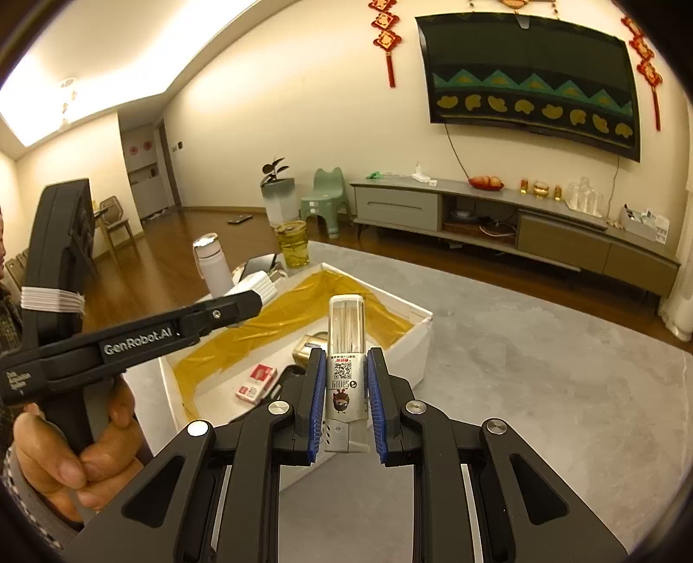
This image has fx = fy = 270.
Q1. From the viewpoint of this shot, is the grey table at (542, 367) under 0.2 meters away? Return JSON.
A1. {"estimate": false}

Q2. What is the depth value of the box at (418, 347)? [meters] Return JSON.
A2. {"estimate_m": 0.305}

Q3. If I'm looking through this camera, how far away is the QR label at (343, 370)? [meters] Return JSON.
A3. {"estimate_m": 0.115}

